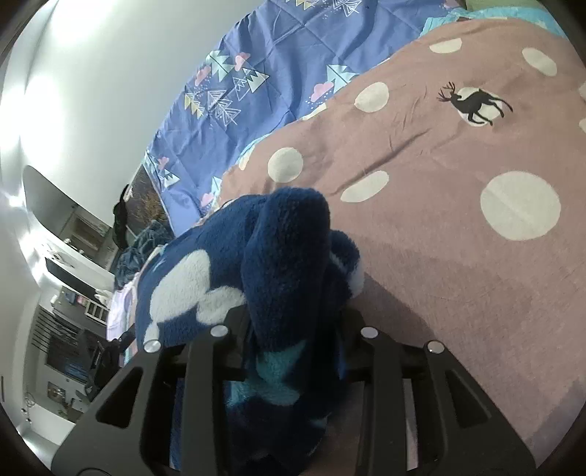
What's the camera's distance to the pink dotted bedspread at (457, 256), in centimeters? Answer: 11 centimetres.
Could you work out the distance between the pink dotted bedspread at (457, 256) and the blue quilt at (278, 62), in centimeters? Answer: 77 centimetres.
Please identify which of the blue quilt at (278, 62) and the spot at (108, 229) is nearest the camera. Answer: The blue quilt at (278, 62).
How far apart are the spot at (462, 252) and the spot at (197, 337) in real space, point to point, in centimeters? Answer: 14 centimetres.
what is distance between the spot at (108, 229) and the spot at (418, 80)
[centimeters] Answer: 428 centimetres.
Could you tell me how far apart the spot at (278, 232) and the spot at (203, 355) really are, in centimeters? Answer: 5 centimetres.
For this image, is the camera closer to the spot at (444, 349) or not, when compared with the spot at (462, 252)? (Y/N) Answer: Y.
